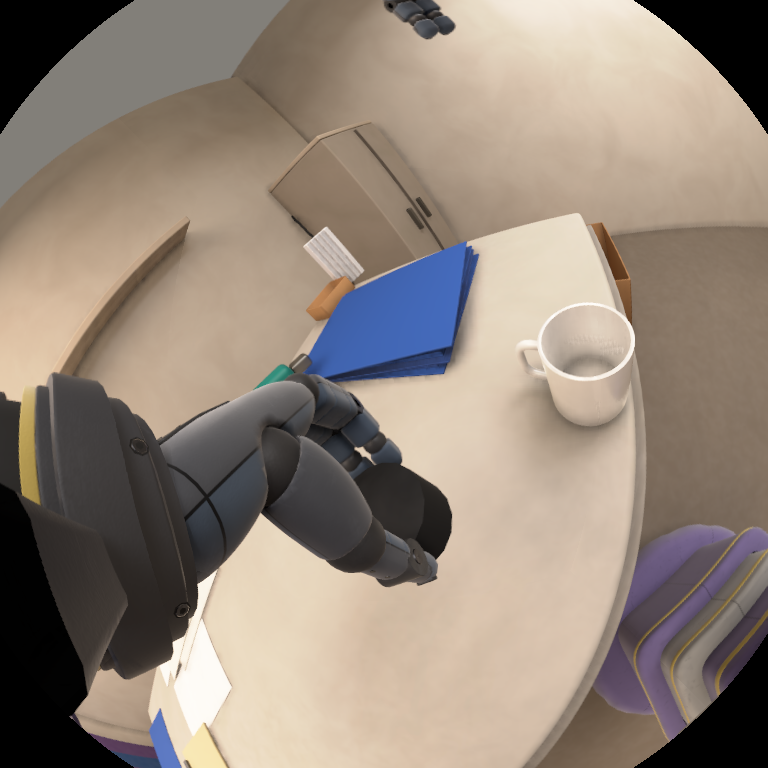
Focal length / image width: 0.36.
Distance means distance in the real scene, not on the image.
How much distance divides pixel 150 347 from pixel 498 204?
7.113 feet

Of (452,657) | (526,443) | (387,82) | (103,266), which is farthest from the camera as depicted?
(387,82)

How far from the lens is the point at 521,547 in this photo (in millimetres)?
213

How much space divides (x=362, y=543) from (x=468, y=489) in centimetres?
24.9

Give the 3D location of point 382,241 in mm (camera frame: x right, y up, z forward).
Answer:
(-8, 785, 1384)

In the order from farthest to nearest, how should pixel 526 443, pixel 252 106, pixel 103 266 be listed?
pixel 252 106 → pixel 103 266 → pixel 526 443

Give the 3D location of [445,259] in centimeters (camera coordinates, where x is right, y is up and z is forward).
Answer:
(14.4, 29.1, 59.0)

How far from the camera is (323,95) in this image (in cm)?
110.8

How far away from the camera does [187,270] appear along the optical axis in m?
0.985

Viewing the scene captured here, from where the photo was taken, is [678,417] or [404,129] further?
[404,129]

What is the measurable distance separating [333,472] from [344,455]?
0.266 ft

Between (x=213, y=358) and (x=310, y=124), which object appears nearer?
(x=213, y=358)

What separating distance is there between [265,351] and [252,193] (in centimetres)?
95.1

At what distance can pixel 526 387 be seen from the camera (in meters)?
0.320

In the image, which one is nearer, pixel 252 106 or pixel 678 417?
pixel 678 417

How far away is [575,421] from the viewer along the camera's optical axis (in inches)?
9.62

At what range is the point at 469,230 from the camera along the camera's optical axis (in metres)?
1.771

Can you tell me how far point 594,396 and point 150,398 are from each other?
1354 mm

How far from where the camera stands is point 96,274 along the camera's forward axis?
64.7 centimetres

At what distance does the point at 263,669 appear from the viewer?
243mm

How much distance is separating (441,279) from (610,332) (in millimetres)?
381

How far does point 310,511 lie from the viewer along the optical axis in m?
0.066

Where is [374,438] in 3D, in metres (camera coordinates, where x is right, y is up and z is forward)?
(-0.005, -0.031, 0.154)
